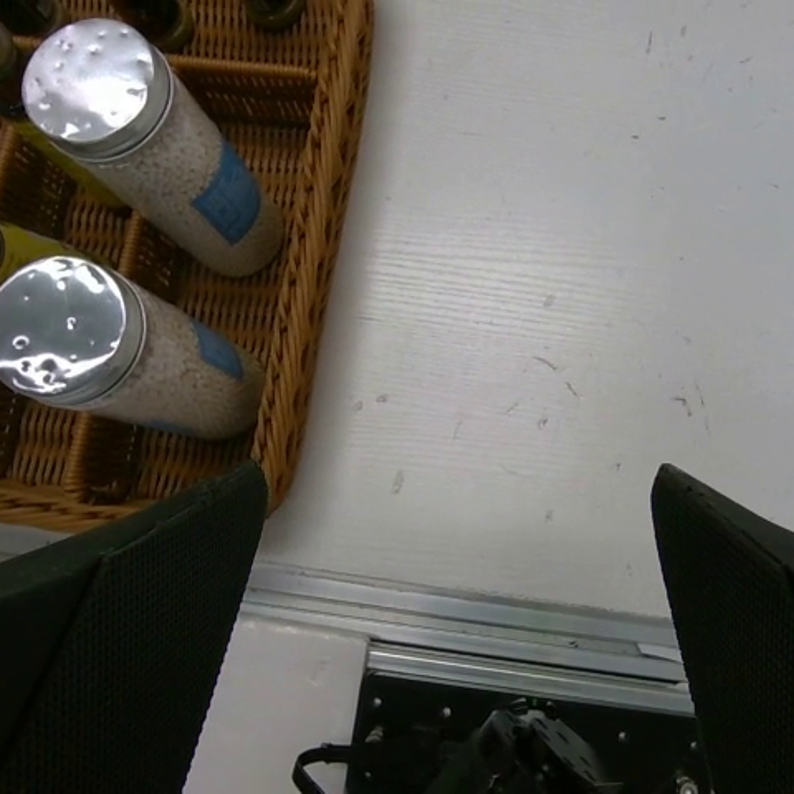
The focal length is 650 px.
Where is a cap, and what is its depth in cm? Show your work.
Pixel: (65, 321)
Edge pixels: (36, 399), (90, 264)
Apparent span = √((90 - 36)² + (399 - 264)²) = 145 px
Physical span ≈ 5.4 cm
Depth = focal length · physical span / apparent span = 650 · 5.4 / 145 = 24.2 cm
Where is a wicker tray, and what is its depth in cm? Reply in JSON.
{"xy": [282, 91], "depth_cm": 38.2}
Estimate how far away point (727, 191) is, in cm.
40.6
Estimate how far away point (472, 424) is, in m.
0.390
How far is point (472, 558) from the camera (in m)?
0.379
